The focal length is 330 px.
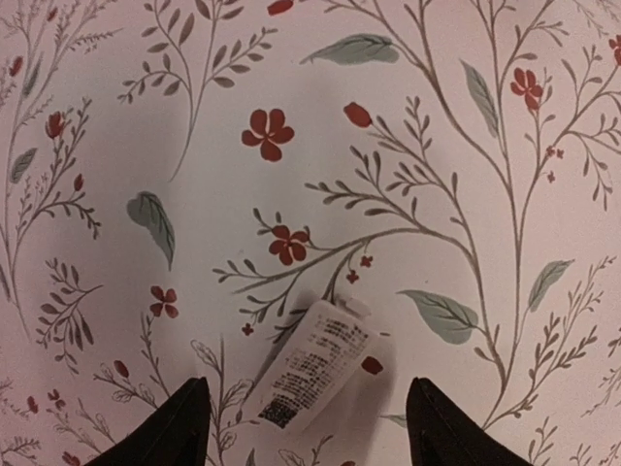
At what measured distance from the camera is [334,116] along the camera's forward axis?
10.1 centimetres

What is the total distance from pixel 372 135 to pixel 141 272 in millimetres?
92

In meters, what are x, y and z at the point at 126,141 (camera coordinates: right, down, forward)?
(-0.065, -0.031, 0.105)

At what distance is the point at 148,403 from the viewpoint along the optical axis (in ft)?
0.365

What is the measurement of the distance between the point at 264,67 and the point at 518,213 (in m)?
0.100

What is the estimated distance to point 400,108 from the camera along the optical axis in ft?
0.326

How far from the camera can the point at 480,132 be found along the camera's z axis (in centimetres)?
9.8

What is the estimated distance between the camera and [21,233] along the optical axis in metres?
0.110

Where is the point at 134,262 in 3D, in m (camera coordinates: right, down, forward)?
(-0.062, 0.012, 0.107)

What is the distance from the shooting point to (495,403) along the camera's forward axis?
4.10 inches

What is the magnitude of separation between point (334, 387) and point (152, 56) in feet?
0.447

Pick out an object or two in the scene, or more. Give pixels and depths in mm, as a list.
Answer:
- loose white battery cover (315, 365): 106 mm

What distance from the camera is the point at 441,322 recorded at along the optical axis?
0.103 metres

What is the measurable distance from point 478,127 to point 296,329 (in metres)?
0.091

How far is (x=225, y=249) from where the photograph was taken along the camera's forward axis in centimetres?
10.5
